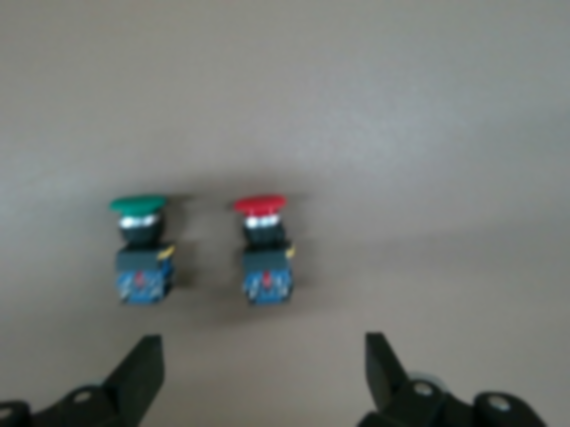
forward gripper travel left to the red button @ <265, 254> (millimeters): 93
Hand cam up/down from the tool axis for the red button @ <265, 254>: up
